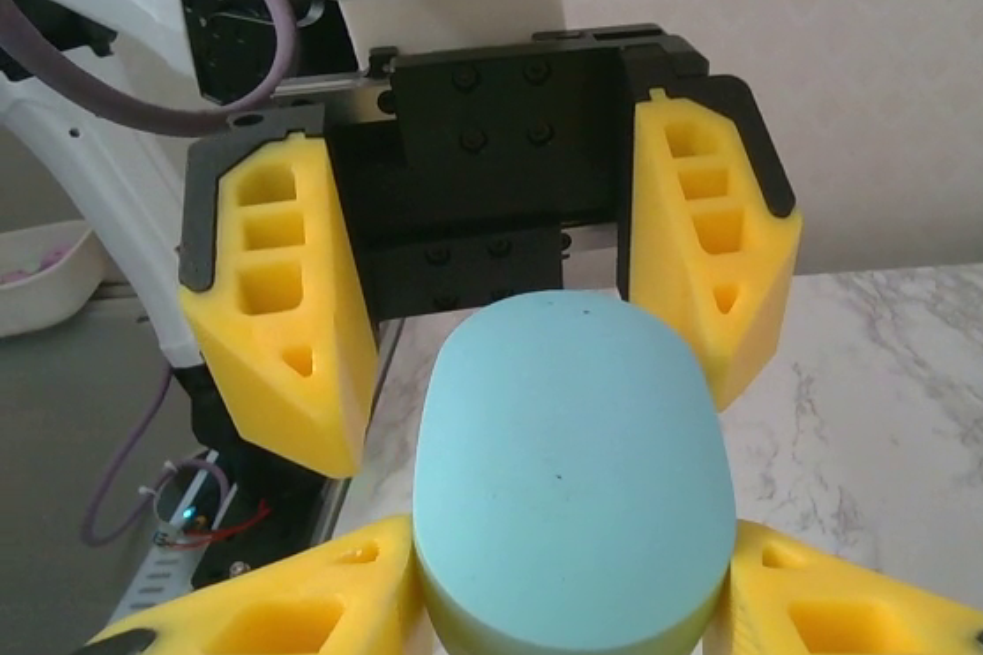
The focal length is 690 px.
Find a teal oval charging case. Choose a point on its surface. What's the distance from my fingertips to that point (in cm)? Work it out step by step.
Where the fingertips would meet: at (575, 548), depth: about 9.4 cm
Teal oval charging case: at (574, 514), depth: about 8.0 cm
Forward = object depth - fingertip depth = 8.0 - 9.4 = -1.4 cm
Right of the fingertips: about 0.0 cm
Down from the fingertips: about -0.9 cm
Total distance = sqrt(forward^2 + right^2 + down^2) = sqrt((-1.4)^2 + 0.0^2 + (-0.9)^2) = 1.7 cm
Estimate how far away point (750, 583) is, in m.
0.073
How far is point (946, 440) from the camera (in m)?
0.525
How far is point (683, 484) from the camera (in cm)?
8.5
